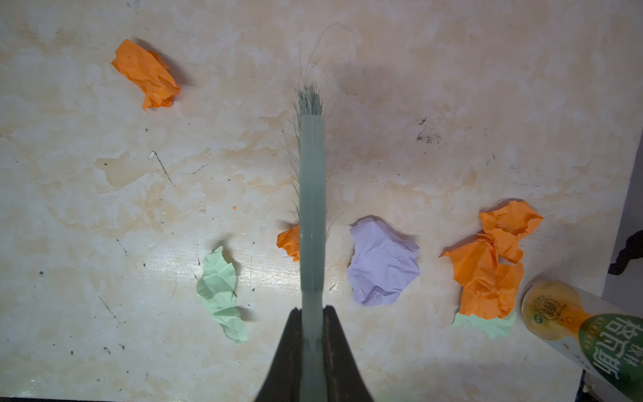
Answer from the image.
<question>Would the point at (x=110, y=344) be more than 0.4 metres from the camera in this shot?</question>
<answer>No.</answer>
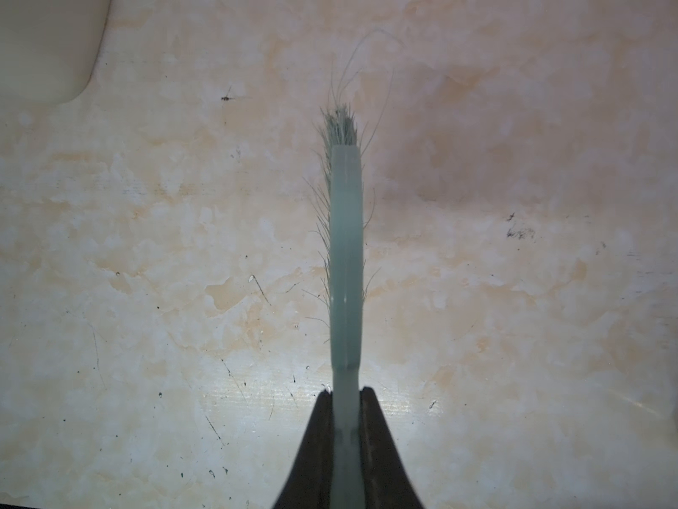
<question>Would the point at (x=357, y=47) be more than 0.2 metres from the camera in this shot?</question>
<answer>Yes.</answer>
